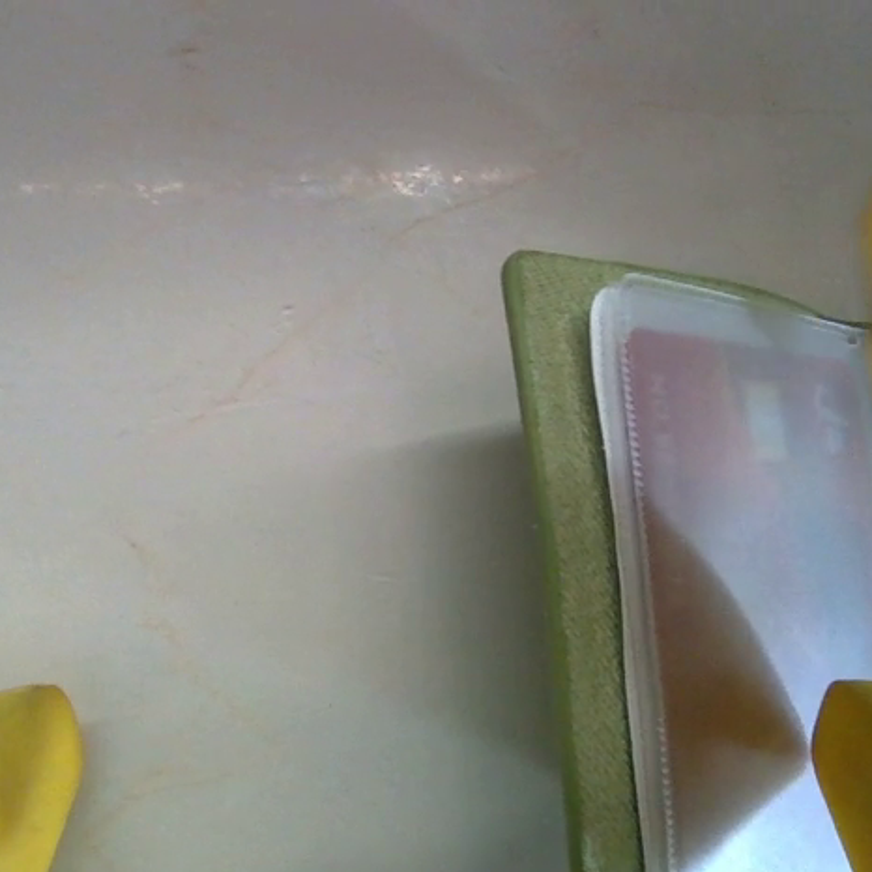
Looking down from my wrist, is the red credit card seen at (730, 487) off to my left? (Y/N) N
camera image wise should i go up or down to be aiming at the red credit card seen at (730, 487) up
Advance the TCP 20mm along its approach direction: would it remain short of the red credit card seen at (730, 487)? (Y/N) Y
